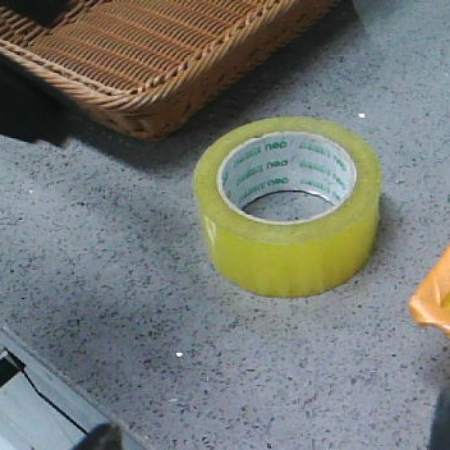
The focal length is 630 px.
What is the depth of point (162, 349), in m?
0.357
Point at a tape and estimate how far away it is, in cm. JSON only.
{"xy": [280, 154], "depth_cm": 40.7}
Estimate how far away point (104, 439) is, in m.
0.103
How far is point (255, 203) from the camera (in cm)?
42.8
